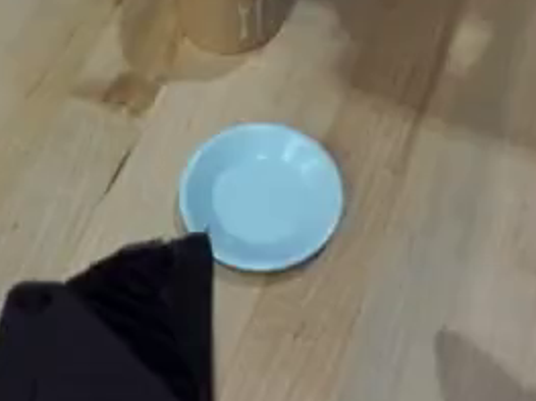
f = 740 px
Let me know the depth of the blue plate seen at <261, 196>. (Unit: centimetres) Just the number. 36.5
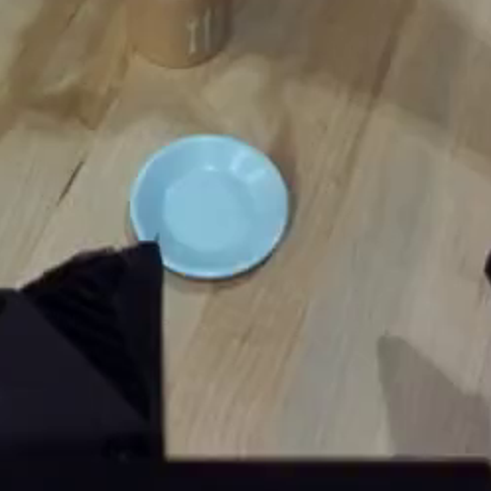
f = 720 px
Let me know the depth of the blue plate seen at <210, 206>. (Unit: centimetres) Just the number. 36.5
